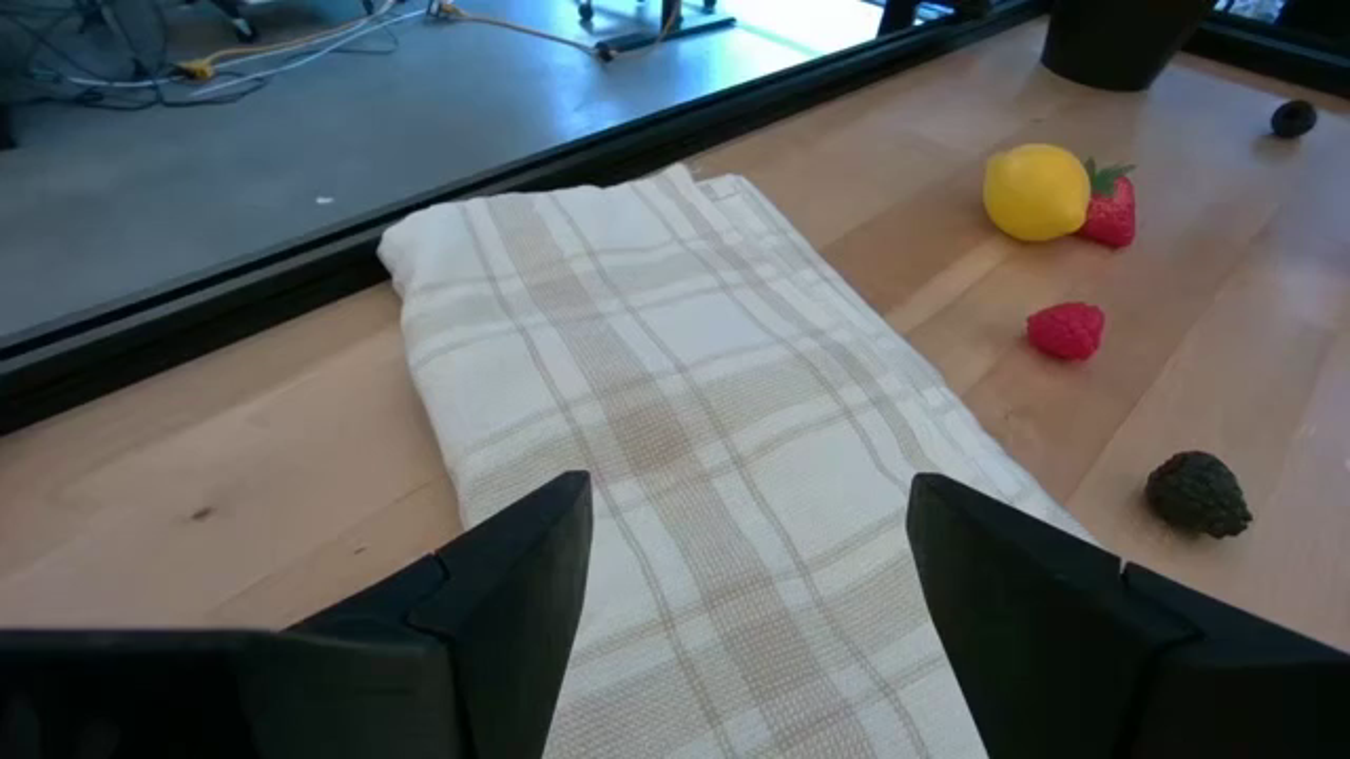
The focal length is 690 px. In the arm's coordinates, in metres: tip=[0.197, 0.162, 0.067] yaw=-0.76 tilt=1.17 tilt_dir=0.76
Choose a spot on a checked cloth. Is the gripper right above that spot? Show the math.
Checked cloth: pixel (676, 424)
Going straight down, the gripper lands at: (692, 698)
Gap right in the picture ≈ -0.005 m
Gap up in the picture ≈ 0.085 m
Picture right, in the arm's axes = (cos(yaw), sin(yaw)) = (cos(-0.76), sin(-0.76)) = (0.725, -0.689)
Picture up, in the arm's axes = (-sin(yaw), cos(yaw)) = (0.689, 0.725)
Move = gap right × picture right + gap up × picture up = -0.005 × (0.725, -0.689) + 0.085 × (0.689, 0.725) = (0.055, 0.065) m
Target = tip + move = (0.197, 0.162) + (0.055, 0.065) = (0.252, 0.227) m
Length of the move = √(0.055² + 0.065²) = 0.085 m
Lined up (within 0.02 m)? 0.085 ≥ 0.02, so no
